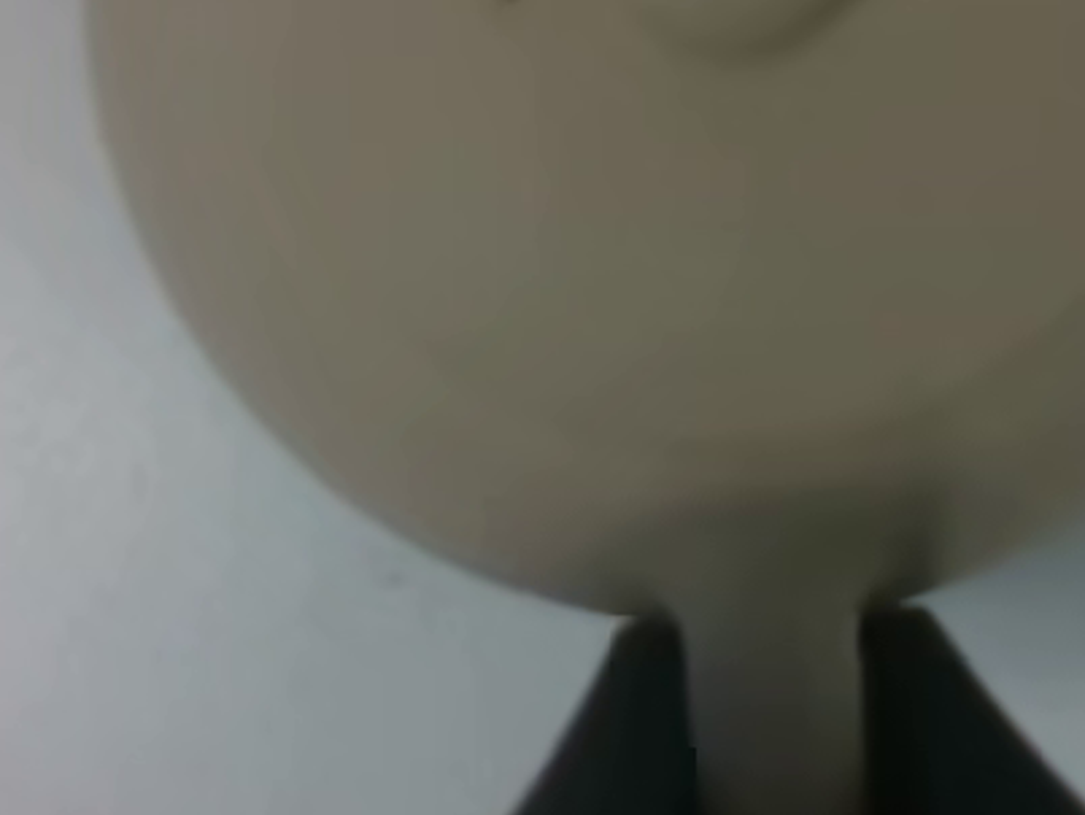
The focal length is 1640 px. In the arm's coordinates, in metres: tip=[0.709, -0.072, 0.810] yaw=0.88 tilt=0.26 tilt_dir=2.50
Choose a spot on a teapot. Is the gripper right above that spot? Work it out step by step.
Teapot: pixel (724, 111)
Going straight down, the gripper lands at: (717, 514)
Error right in the picture ≈ 0.000 m
Error up in the picture ≈ 0.041 m
Picture right, in the arm's axes = (cos(yaw), sin(yaw)) = (cos(0.88), sin(0.88)) = (0.637, 0.771)
Picture up, in the arm's axes = (-sin(yaw), cos(yaw)) = (-0.771, 0.637)
Move = error right × picture right + error up × picture up = 0.000 × (0.637, 0.771) + 0.041 × (-0.771, 0.637) = (-0.032, 0.026) m
New position = tip + move = (0.709, -0.072) + (-0.032, 0.026) = (0.677, -0.046) m
Distance to move = √((-0.032)² + 0.026²) = 0.041 m
Lined up (within 0.02 m)? 0.041 ≥ 0.02, so no
